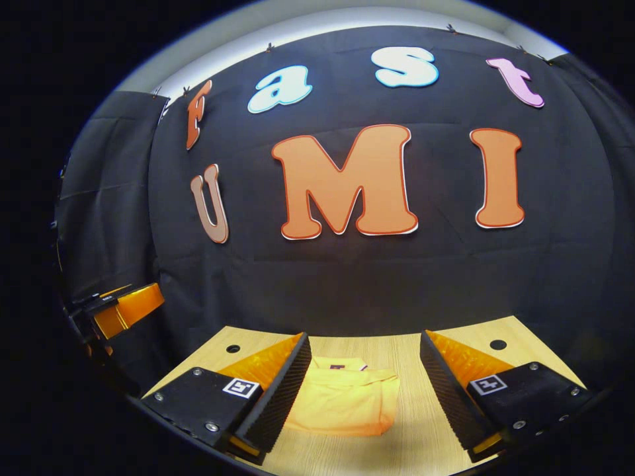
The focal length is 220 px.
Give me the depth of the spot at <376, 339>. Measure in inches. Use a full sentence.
The range from the camera to the spot at <376, 339> is 22.3 inches.

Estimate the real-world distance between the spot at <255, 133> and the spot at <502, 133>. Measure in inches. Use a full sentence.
A string stretched from the spot at <255, 133> to the spot at <502, 133> would measure 26.9 inches.

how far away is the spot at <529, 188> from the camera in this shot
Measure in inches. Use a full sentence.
The spot at <529, 188> appears at a camera distance of 12.7 inches.

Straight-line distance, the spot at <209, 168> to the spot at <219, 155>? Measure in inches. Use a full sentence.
The spot at <219, 155> lies at a distance from the spot at <209, 168> of about 2.6 inches.

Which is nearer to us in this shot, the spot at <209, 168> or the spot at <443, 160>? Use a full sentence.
In the depth comparison of the spot at <209, 168> and the spot at <443, 160>, the closer one is the spot at <443, 160>.

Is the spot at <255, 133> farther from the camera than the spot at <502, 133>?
Yep.

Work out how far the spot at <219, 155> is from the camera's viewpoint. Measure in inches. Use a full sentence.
In camera coordinates, the spot at <219, 155> has a depth of 24.2 inches.

